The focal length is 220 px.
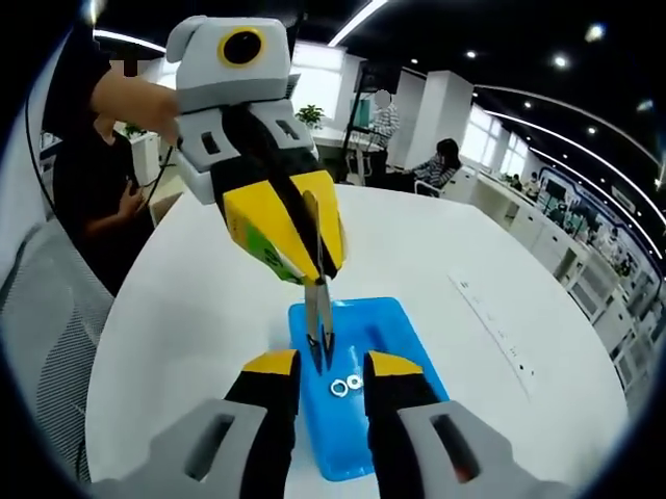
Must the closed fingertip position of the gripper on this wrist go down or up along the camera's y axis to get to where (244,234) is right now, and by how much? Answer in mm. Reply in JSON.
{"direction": "up", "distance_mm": 70}

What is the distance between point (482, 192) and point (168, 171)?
4.770 meters

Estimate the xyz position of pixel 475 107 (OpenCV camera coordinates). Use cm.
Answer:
(323.9, -336.6, 344.5)

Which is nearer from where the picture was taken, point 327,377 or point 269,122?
point 269,122

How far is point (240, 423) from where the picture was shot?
4.8 cm

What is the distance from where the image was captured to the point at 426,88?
3.152 meters

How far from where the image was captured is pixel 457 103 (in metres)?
2.910

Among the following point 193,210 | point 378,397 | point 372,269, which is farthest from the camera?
point 193,210

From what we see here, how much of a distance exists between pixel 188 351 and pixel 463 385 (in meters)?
0.322

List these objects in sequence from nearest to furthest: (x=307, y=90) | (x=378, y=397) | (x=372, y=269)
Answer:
(x=378, y=397)
(x=372, y=269)
(x=307, y=90)

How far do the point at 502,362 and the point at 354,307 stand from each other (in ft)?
0.832

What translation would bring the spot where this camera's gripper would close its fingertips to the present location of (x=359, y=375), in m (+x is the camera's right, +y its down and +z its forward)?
(0.022, 0.066, 0.078)

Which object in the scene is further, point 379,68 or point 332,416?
point 379,68

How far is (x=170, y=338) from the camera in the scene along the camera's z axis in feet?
0.610

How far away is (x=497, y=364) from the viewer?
0.225 m

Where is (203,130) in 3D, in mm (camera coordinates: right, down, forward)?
(-73, -68, 92)

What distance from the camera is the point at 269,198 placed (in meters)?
0.083

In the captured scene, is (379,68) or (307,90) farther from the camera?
(307,90)

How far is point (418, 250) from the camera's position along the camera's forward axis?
441 millimetres

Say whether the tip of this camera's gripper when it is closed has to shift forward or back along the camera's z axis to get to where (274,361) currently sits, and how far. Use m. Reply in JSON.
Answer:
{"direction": "back", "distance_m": 0.036}

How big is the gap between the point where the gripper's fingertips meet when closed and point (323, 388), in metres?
0.095

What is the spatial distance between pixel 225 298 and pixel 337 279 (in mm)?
163

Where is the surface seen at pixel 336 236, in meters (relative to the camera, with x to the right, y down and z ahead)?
(0.001, -0.007, 0.088)

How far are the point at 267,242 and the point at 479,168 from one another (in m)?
5.503

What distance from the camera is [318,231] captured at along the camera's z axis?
8.4cm

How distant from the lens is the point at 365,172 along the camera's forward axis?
2301 millimetres

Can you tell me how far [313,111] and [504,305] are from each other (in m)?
3.129
